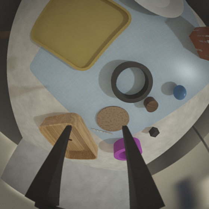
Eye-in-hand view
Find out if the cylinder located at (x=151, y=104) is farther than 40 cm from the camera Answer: no
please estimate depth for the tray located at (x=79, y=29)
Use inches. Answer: 6.0 in
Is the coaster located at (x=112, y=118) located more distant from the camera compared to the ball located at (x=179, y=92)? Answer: yes
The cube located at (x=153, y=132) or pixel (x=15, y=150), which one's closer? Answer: the cube located at (x=153, y=132)
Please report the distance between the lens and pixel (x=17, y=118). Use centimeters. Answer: 32.0 cm
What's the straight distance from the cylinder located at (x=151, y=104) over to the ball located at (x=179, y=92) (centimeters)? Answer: 8.9 cm
